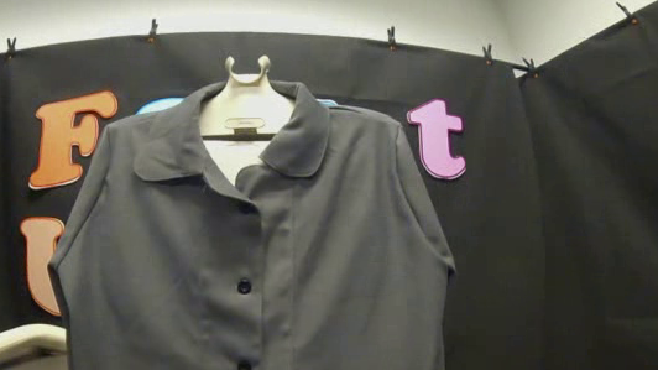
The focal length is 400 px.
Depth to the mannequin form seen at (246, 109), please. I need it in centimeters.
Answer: It's 52.0 cm away.
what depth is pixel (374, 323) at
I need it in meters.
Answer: Pixel (374, 323) sits about 0.401 m away.
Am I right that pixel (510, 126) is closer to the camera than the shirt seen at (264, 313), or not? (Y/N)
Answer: N
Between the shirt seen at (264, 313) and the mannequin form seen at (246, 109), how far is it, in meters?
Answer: ~0.299 m
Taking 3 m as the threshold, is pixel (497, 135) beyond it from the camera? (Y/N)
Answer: N
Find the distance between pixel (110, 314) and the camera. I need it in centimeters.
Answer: It's roughly 37.4 cm from the lens.
